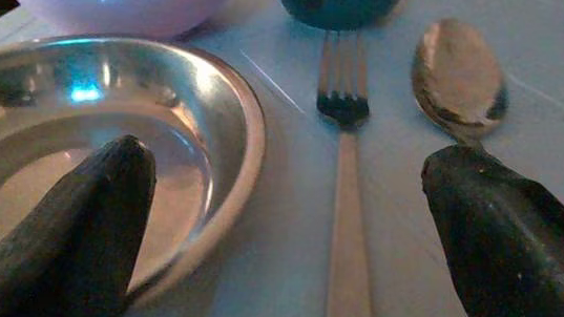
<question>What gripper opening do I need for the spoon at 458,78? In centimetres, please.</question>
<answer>Roughly 4.6 cm.</answer>
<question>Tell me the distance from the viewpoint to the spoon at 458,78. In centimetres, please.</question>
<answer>The depth is 17.0 cm.</answer>
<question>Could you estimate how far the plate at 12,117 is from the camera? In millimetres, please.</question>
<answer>Approximately 169 mm.</answer>
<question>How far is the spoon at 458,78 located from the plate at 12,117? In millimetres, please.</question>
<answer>My estimate is 178 mm.</answer>
